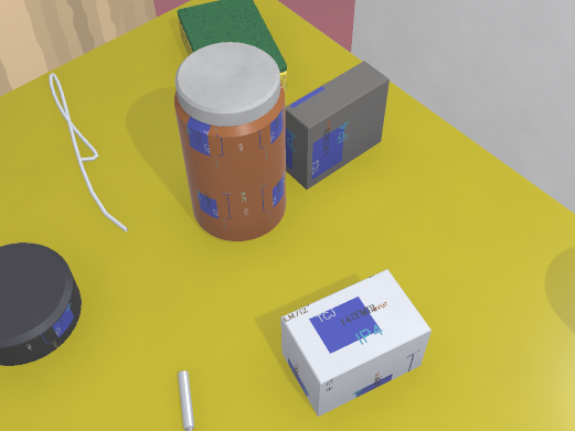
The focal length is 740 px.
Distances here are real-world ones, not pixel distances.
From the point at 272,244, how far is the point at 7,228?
0.21 meters

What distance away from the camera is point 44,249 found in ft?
1.73

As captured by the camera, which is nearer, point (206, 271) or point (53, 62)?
point (206, 271)

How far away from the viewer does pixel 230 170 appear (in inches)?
19.67

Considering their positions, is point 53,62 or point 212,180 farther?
point 53,62

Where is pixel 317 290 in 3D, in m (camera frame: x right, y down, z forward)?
(0.022, 0.055, 0.545)

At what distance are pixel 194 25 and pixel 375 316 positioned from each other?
349 millimetres

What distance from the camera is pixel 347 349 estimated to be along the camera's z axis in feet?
1.50

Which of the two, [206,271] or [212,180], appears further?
[206,271]

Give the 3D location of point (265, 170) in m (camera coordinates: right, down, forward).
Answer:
(-0.015, -0.031, 0.512)

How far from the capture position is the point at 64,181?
24.06 inches

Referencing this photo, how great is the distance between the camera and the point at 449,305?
53.6cm

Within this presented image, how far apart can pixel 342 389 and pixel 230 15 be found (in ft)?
1.25

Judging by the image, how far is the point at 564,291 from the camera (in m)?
0.54

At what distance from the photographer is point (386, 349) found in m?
0.46

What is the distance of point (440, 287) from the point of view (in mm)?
546

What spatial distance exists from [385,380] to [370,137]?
0.704ft
